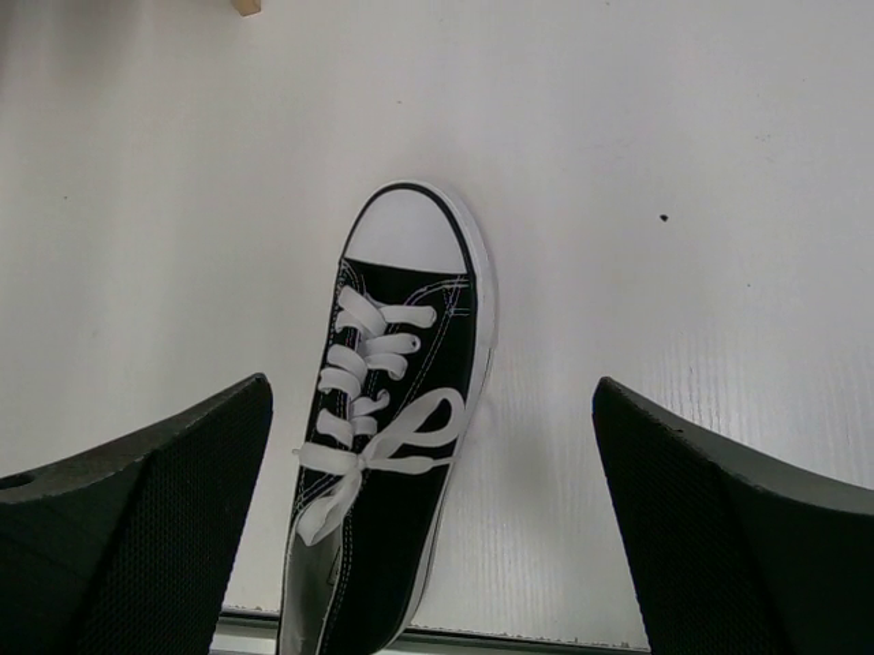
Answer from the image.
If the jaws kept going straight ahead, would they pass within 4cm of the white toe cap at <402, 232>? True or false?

false

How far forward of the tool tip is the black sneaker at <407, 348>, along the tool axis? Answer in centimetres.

8.2cm

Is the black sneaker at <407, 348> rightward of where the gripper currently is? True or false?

false

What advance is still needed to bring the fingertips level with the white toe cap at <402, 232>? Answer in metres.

0.137m

